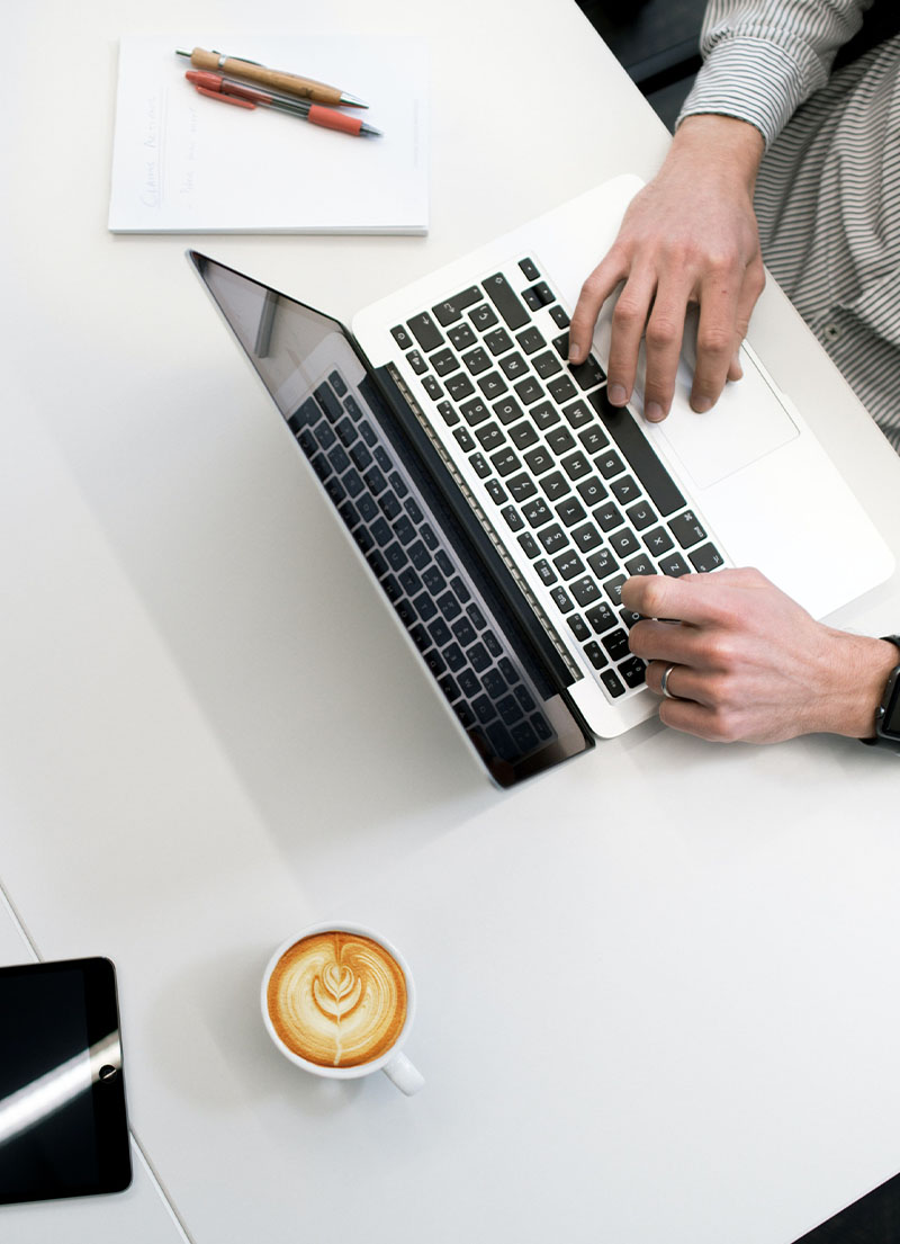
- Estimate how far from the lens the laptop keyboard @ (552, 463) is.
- About 0.806 metres.
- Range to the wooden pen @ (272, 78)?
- About 0.850 metres.
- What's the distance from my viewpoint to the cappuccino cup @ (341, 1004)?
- About 0.771 metres.
